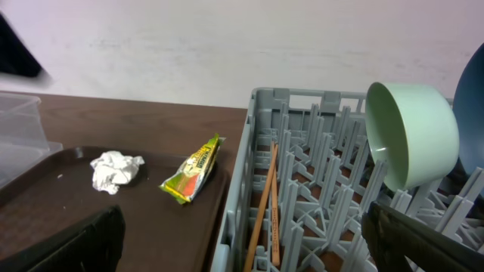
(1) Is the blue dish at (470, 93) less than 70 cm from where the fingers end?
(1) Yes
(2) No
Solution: (1) Yes
